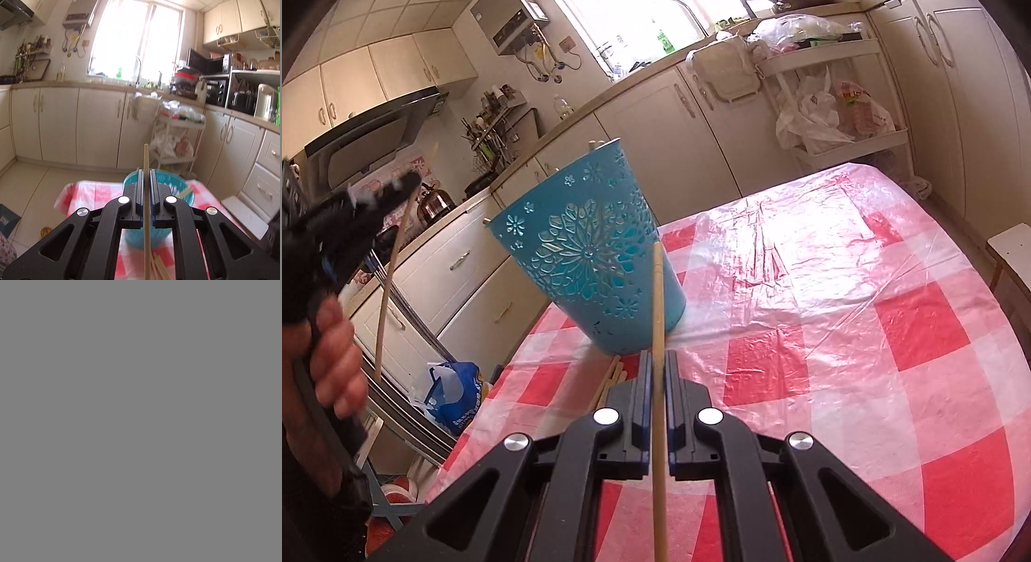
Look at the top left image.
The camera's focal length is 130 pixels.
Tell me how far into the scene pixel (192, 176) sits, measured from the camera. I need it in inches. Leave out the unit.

42.4

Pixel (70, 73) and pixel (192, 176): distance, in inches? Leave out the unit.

65.9

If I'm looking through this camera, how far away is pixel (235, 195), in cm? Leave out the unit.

70.8

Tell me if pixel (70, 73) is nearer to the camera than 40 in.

no

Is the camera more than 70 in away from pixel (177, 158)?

no

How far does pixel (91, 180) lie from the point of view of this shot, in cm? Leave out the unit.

104.1

